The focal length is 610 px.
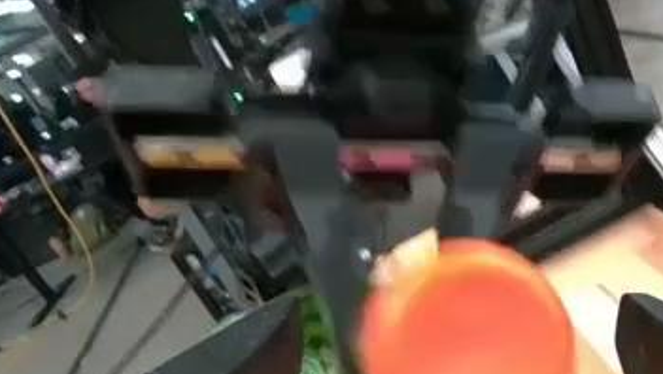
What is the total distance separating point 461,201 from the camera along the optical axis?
0.194 m

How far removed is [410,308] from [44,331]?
4.603 metres

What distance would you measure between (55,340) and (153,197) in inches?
163.22

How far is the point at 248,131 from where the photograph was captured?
0.189 metres

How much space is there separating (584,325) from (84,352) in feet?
11.429

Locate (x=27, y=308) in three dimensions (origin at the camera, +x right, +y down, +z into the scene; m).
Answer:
(-2.180, 0.893, 4.698)

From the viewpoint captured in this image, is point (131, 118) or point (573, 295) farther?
point (573, 295)

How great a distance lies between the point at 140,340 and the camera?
10.644ft

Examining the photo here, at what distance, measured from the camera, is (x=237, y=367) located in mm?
76

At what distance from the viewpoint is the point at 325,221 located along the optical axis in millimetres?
186

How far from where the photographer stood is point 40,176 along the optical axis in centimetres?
453.5

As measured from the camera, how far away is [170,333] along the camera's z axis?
3.120 m

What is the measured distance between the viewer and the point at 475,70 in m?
0.206

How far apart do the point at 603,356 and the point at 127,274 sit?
4290mm

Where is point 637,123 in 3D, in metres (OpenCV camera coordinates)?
(0.105, -0.022, 0.199)

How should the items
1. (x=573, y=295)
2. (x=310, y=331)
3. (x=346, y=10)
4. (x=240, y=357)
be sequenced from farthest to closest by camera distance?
(x=573, y=295)
(x=310, y=331)
(x=346, y=10)
(x=240, y=357)

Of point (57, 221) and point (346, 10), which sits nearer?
point (346, 10)

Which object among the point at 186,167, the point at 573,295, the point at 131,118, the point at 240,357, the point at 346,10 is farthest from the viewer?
the point at 573,295

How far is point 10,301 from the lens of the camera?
16.830 ft

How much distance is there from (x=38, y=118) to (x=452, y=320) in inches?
197.86

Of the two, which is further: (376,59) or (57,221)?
(57,221)

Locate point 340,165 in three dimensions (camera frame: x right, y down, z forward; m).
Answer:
(0.004, -0.006, 0.190)

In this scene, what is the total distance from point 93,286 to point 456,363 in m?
4.838
